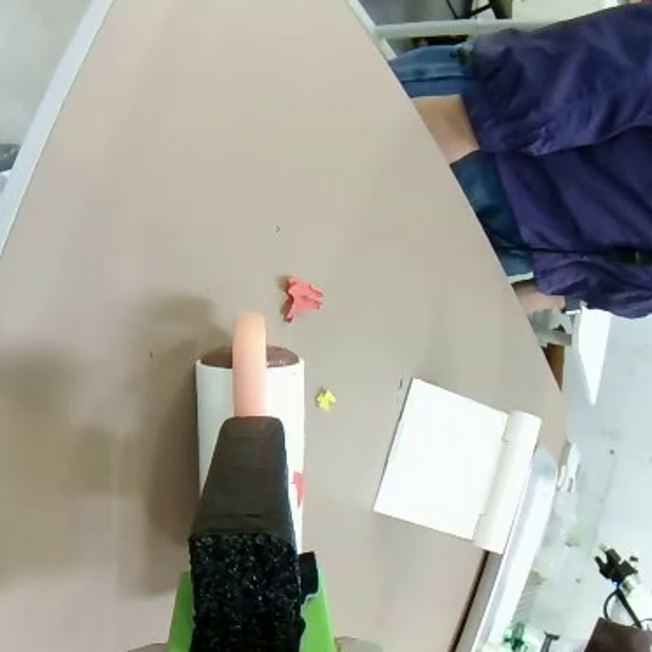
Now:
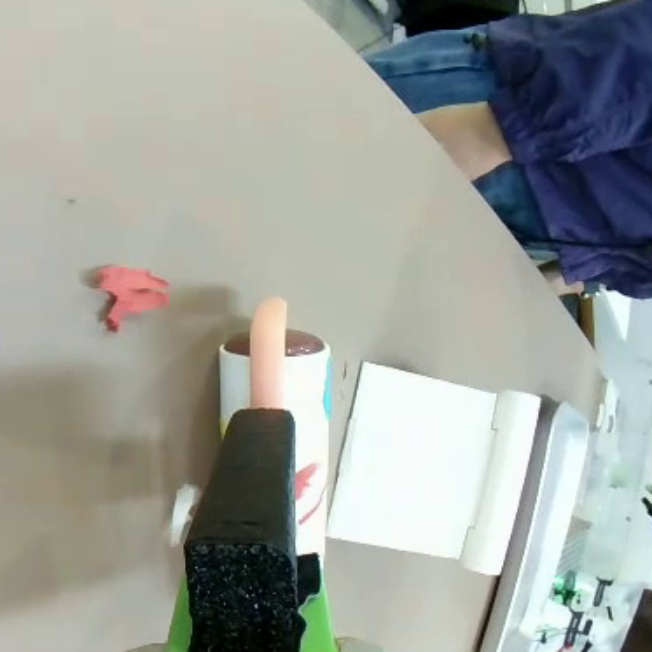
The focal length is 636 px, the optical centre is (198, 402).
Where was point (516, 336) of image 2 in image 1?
[509, 382]
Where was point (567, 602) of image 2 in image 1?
[516, 649]
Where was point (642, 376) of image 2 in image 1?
[603, 445]
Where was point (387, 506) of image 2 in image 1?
[420, 493]
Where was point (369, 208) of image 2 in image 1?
[429, 265]
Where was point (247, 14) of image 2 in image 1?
[378, 113]
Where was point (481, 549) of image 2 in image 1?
[489, 536]
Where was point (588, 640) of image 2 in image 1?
out of view
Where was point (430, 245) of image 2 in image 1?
[462, 298]
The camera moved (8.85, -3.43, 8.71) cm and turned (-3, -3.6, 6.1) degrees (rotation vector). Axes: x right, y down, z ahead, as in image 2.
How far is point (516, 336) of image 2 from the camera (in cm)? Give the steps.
In image 1: (509, 382)
Lens distortion: too large to triangulate
Depth by eye ≈ 57.0 cm
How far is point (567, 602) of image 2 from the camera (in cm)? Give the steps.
In image 1: (516, 649)
Lens distortion: too large to triangulate
Depth by eye ≈ 201.6 cm
